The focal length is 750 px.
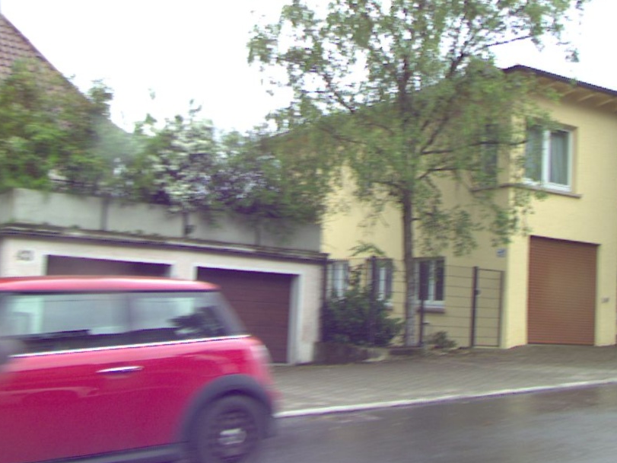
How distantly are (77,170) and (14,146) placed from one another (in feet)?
3.85

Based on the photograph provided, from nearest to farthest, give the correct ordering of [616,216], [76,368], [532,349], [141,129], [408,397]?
[76,368] < [408,397] < [141,129] < [532,349] < [616,216]

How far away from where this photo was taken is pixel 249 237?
15.2m

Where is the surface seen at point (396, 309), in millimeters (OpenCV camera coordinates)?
(2188, 1905, 19431)

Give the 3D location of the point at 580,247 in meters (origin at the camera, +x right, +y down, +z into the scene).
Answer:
(6.25, 0.37, 18.39)

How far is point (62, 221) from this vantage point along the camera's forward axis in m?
12.8

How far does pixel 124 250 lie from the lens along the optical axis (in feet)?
44.0

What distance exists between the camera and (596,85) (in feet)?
58.8

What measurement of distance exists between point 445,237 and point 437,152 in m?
3.06

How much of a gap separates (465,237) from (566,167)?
3.61 metres

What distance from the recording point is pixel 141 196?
1384 cm

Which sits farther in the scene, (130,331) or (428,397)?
(428,397)

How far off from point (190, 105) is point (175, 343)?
9.56m

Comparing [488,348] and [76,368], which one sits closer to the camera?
[76,368]

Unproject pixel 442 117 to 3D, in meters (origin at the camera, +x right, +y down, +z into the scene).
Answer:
(2.76, -2.28, 16.26)

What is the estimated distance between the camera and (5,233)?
1218cm

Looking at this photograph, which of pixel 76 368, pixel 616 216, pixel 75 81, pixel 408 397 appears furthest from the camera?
pixel 616 216

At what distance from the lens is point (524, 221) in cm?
1722

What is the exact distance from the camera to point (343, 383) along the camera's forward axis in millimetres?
10155

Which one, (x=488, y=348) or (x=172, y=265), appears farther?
(x=488, y=348)

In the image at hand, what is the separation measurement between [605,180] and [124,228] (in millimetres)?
11718

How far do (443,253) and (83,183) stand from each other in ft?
29.0

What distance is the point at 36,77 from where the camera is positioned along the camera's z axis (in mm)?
13538
